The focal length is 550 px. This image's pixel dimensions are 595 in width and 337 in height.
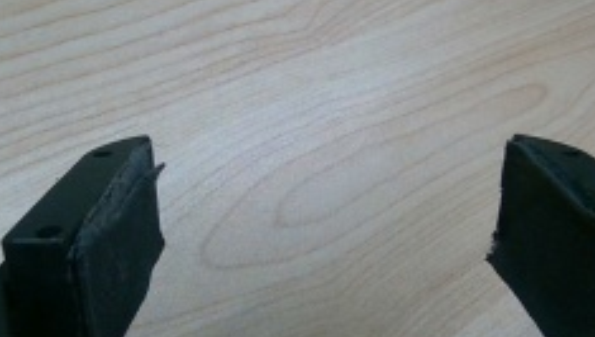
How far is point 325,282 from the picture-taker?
0.435ft

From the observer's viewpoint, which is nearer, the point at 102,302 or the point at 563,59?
the point at 102,302

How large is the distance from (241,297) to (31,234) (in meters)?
0.07

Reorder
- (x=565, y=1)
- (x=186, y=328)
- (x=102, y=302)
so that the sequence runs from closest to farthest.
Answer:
(x=102, y=302), (x=186, y=328), (x=565, y=1)

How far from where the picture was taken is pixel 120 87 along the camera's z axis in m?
0.16

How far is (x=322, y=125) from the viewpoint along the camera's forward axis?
0.16m

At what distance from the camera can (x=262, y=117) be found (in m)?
0.16

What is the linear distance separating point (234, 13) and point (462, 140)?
0.08 meters

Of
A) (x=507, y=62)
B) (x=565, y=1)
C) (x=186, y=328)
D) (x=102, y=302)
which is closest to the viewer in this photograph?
(x=102, y=302)

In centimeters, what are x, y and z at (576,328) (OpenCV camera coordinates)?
(4.1, 2.3, 7.9)

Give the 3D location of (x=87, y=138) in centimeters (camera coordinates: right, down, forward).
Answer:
(-5.6, -0.8, 14.5)

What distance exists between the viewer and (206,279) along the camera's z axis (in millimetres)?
129

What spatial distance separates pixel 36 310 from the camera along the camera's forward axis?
7.1cm

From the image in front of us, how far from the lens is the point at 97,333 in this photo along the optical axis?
75mm

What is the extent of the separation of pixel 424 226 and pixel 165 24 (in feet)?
0.33

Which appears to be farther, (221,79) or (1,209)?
(221,79)

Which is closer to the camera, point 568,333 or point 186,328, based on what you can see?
point 568,333

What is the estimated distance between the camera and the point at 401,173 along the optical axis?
15.4 centimetres

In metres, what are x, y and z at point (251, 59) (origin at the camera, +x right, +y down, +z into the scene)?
(-0.014, -0.033, 0.170)

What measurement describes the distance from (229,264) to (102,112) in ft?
0.19

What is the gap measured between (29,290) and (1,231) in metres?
0.07

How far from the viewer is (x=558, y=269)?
0.08 meters
